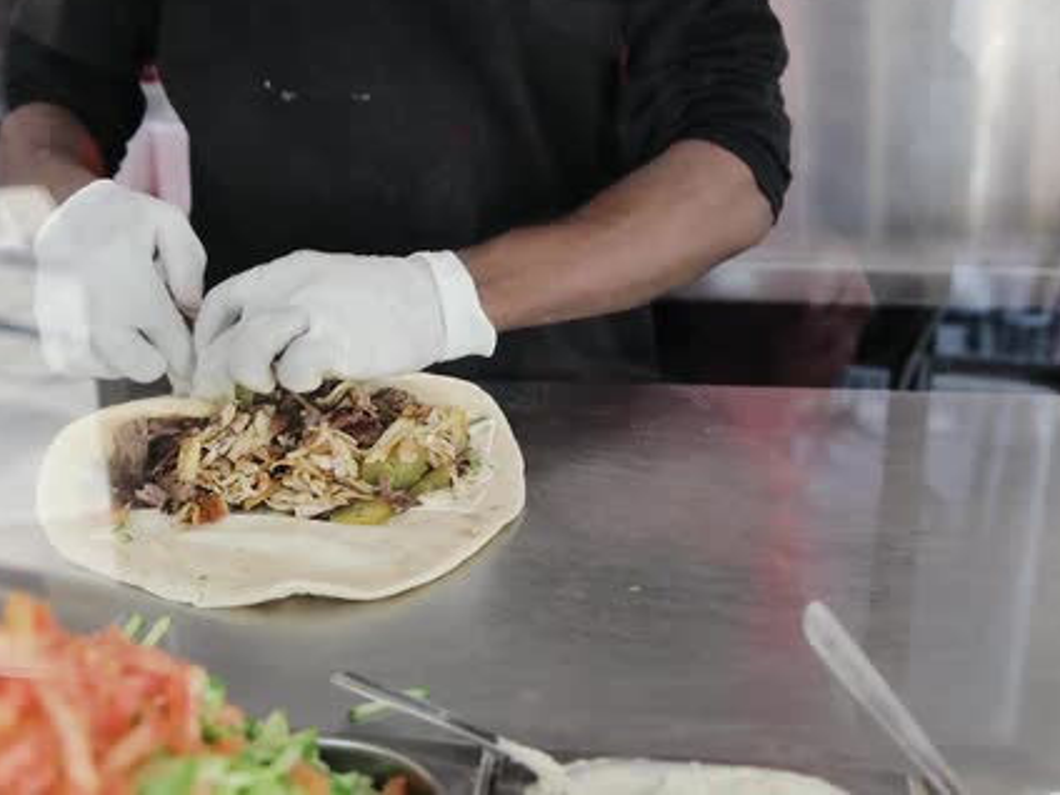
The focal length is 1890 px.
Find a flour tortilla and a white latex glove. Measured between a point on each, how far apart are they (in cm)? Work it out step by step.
Flour tortilla: pixel (273, 541), depth ≈ 114.1 cm
White latex glove: pixel (338, 321), depth ≈ 110.6 cm
Gap in the image plane ≈ 13.8 cm
Depth gap = 114.1 - 110.6 = 3.5 cm
Straight-line distance = sqrt(gap in the image plane^2 + depth gap^2) = sqrt(13.8^2 + 3.5^2) = 14.2 cm
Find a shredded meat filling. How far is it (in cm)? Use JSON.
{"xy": [288, 456], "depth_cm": 115.8}
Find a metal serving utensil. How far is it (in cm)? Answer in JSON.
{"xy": [458, 728], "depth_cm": 93.5}
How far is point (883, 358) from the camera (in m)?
1.37
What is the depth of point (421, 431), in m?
1.18
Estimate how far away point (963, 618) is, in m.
1.07
